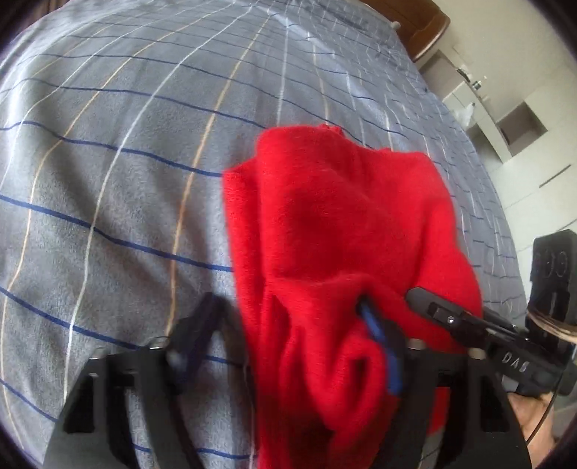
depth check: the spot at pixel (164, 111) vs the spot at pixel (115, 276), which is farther the spot at pixel (164, 111)
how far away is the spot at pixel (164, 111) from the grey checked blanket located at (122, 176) 5.7 cm
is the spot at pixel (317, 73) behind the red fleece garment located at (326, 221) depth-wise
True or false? true
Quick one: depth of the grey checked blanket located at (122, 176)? 9.6 cm
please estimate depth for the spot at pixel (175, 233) 10.2 cm
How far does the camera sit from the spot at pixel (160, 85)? 12.6 cm
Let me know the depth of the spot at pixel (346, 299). 9.5 cm
